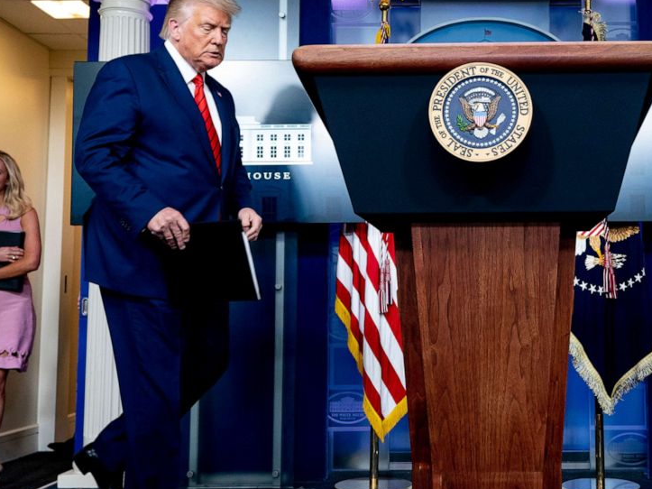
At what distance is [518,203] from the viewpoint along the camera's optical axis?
1250 millimetres

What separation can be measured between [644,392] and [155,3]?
267 centimetres

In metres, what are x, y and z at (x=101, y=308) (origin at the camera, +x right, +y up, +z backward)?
(-0.89, -0.25, -3.16)

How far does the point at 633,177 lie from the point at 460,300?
2091 mm

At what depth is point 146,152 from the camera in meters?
2.07

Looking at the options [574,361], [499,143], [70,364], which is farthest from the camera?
[70,364]

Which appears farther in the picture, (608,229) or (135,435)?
(608,229)

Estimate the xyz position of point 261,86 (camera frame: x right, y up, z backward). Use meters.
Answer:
(-0.26, 0.64, -3.21)

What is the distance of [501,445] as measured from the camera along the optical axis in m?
1.26

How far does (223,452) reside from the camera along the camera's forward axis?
10.4ft

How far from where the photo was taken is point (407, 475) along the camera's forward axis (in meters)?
3.29

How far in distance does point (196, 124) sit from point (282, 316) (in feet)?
4.13

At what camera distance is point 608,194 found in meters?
1.24

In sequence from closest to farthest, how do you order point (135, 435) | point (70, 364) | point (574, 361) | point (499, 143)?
1. point (499, 143)
2. point (135, 435)
3. point (574, 361)
4. point (70, 364)

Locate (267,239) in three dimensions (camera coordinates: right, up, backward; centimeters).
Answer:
(-24, 2, -325)

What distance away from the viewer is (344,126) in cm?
129

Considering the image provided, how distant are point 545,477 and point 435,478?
25 centimetres

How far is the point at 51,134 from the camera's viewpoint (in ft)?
15.2

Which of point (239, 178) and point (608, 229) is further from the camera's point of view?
point (608, 229)

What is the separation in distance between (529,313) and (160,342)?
107 cm

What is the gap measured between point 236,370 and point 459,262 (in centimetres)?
205

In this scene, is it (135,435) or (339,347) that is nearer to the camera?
(135,435)

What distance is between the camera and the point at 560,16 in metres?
3.44
